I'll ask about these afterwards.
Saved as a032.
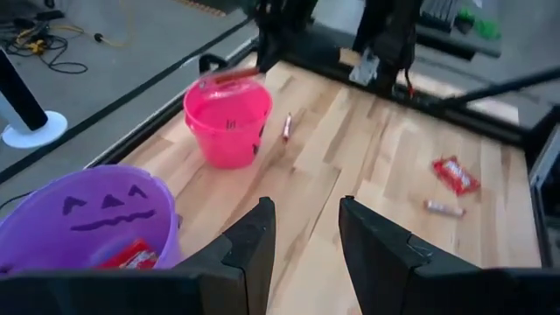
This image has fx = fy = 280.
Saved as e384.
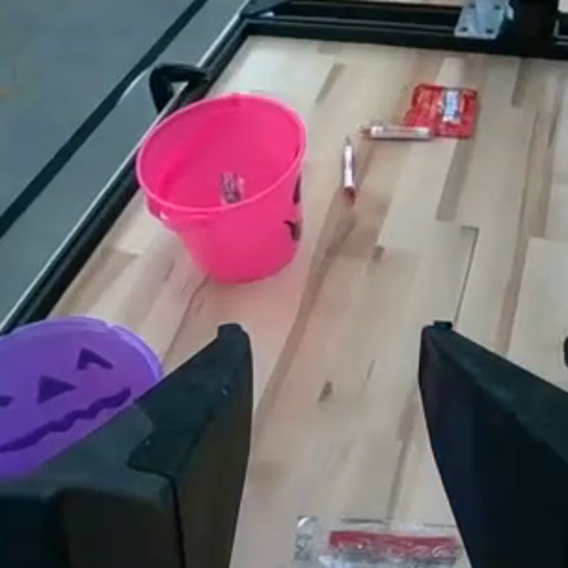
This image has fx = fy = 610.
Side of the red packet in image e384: right.
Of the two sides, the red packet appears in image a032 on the right.
